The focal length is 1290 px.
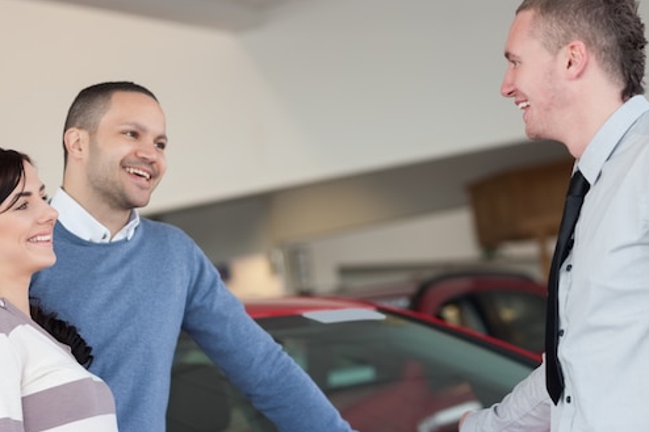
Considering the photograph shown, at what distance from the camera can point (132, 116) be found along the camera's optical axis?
277 centimetres

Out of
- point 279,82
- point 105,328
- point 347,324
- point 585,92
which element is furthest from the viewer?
point 279,82

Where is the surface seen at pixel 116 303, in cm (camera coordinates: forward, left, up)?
(263, 42, -18)

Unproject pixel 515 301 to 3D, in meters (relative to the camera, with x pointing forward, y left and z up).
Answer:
(7.10, -1.05, -0.47)

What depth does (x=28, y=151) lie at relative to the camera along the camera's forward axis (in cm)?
927

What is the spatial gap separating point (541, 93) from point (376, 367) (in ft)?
5.86

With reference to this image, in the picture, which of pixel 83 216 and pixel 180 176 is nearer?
pixel 83 216

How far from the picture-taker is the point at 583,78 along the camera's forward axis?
2.00m

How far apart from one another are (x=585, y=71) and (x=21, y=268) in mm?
1017

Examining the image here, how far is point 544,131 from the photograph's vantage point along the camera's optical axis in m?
2.06

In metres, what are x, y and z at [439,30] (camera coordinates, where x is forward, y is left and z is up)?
(7.65, -0.68, 1.10)

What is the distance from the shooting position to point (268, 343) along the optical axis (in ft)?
9.83

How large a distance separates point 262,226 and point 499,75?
6.77 meters

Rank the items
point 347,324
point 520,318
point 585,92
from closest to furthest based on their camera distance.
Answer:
point 585,92, point 347,324, point 520,318

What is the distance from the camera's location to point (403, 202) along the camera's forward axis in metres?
13.4

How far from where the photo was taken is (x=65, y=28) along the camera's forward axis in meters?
9.21

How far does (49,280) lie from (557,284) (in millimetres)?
1077

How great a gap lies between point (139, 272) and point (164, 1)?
503 cm

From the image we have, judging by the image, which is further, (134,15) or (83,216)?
(134,15)

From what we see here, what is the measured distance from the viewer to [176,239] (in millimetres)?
2795

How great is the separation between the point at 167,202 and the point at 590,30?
7.21 meters

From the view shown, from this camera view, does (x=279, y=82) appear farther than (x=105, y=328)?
Yes

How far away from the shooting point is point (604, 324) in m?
1.91
